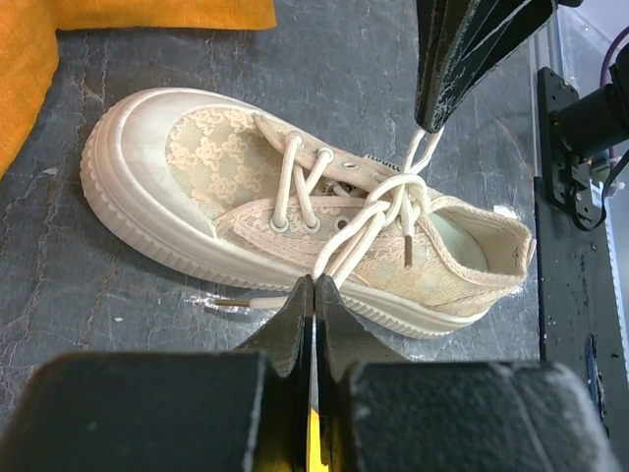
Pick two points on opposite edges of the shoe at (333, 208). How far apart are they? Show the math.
Real span ~ 22.8 cm
Edge pixels: (87, 140), (528, 263)
Apparent span = sqrt((528 - 87)**2 + (263 - 140)**2) = 458 px
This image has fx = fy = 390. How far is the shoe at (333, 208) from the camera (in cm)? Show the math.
Distance from the camera = focal length * real span / apparent span = 390 * 22.8 / 458 = 19.4 cm
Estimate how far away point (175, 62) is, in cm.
24.6
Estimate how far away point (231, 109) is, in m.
0.196
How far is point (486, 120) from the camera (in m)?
0.396
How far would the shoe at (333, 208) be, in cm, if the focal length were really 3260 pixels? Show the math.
Distance from the camera = focal length * real span / apparent span = 3260 * 22.8 / 458 = 162.3 cm
